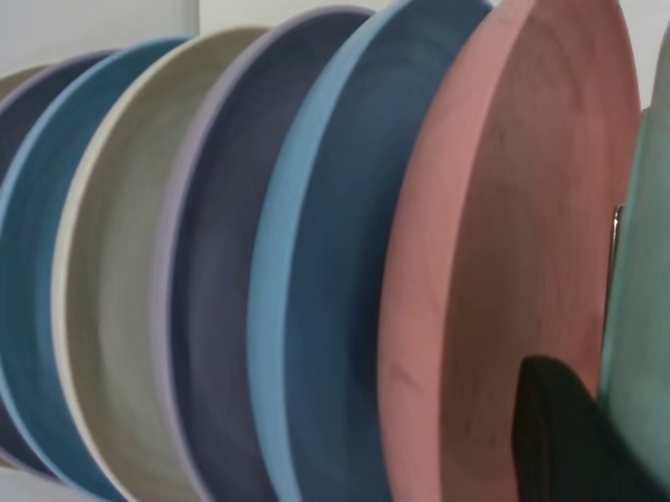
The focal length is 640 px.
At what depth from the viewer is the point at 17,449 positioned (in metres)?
0.236

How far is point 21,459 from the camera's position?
0.237 metres

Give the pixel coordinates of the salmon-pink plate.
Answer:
(514,263)
